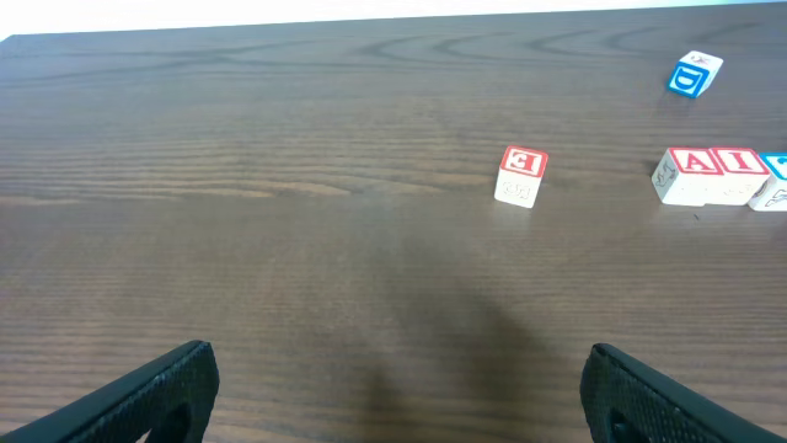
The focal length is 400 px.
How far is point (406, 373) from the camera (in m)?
0.219
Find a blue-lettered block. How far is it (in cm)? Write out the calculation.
Pixel: (697, 67)
Edge pixels: (677, 65), (710, 81)
Apparent size = sqrt((710 - 677)^2 + (81 - 65)^2) = 37 px
True size: about 3.3 cm
Distance from the camera = focal length * true size / apparent size = 400 * 3.3 / 37 = 35.7 cm
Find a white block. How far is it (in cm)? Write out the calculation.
Pixel: (523, 165)
Edge pixels: (512, 203), (527, 149)
Apparent size = sqrt((527 - 512)^2 + (203 - 149)^2) = 56 px
True size: about 4.0 cm
Distance from the camera = focal length * true size / apparent size = 400 * 4.0 / 56 = 28.6 cm
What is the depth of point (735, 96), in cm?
39.0
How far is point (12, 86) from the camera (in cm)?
45.3
